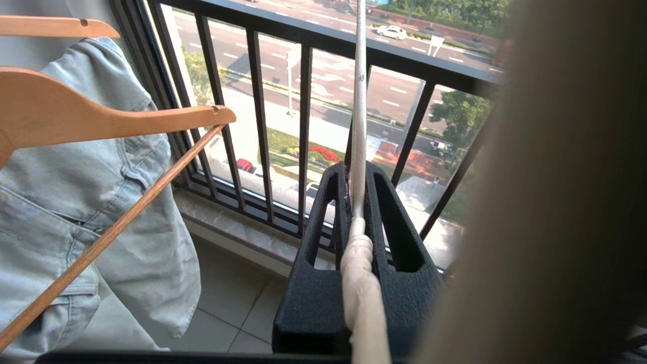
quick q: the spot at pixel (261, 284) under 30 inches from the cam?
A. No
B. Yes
A

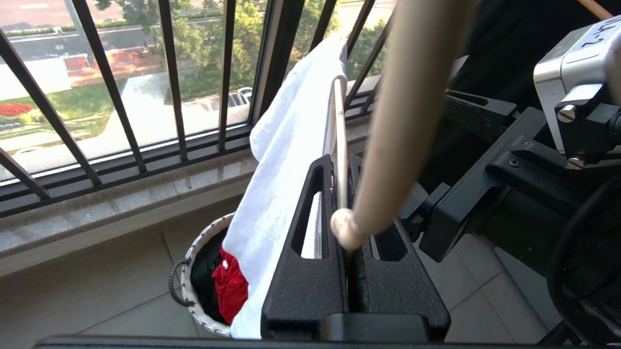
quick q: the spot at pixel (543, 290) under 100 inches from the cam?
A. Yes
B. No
A

